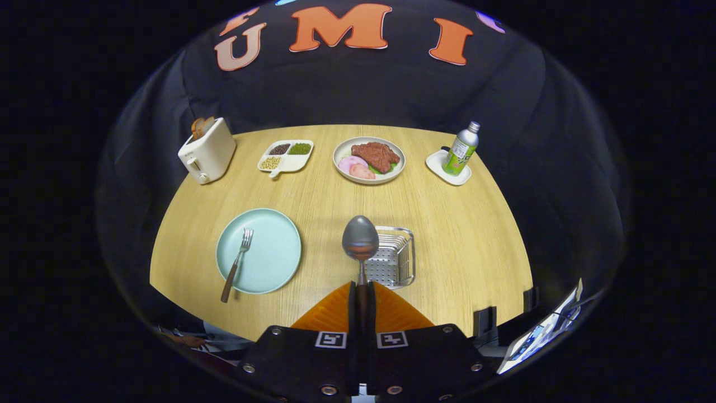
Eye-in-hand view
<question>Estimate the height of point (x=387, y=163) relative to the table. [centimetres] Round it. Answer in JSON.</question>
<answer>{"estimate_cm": 3}</answer>
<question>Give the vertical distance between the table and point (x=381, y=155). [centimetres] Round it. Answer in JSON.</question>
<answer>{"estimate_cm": 3}</answer>
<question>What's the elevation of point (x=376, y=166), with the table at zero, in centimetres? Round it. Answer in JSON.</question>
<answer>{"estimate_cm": 2}</answer>
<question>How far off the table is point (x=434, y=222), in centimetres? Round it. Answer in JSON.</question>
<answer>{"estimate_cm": 0}</answer>
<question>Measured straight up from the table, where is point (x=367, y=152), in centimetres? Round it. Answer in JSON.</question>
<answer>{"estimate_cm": 3}</answer>
